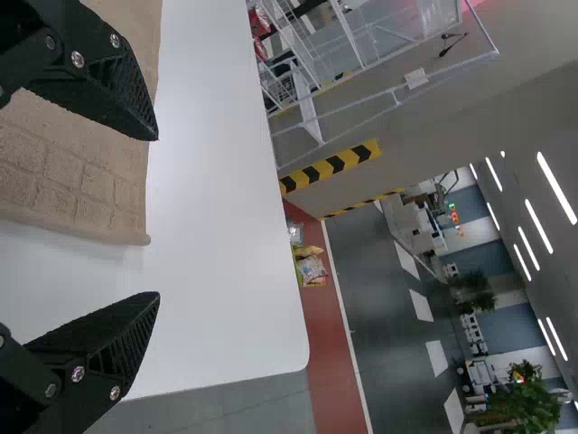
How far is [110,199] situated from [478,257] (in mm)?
13403

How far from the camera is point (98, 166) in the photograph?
296mm

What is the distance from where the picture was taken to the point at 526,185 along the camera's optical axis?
7.266 meters

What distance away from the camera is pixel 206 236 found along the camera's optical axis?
0.391m

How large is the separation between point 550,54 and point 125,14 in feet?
7.565

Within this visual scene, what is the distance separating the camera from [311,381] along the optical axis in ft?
7.041

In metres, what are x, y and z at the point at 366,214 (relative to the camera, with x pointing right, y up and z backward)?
(1.085, 0.002, -5.302)

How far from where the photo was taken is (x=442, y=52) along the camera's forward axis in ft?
7.322

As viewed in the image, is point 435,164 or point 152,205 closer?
point 152,205

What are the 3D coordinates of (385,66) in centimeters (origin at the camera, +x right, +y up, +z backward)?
(63.4, 102.6, -244.3)

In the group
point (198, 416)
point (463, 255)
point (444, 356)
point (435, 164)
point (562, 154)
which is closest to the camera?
point (198, 416)

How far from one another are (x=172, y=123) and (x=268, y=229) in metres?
0.201

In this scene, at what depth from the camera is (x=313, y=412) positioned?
203.8cm

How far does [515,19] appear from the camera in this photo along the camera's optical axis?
6.842ft

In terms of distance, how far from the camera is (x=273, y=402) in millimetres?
1732

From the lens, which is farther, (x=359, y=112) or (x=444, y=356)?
(x=444, y=356)

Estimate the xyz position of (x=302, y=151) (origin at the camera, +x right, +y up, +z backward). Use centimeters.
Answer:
(7.0, 45.3, -254.0)

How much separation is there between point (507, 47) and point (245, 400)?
237.7cm

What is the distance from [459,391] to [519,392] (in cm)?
139.0

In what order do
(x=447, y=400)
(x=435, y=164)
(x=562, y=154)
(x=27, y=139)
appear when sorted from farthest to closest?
(x=447, y=400)
(x=562, y=154)
(x=435, y=164)
(x=27, y=139)

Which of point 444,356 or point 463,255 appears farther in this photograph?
point 463,255

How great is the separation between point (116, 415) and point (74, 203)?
41.76 inches

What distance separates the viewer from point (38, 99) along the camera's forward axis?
10.52 inches
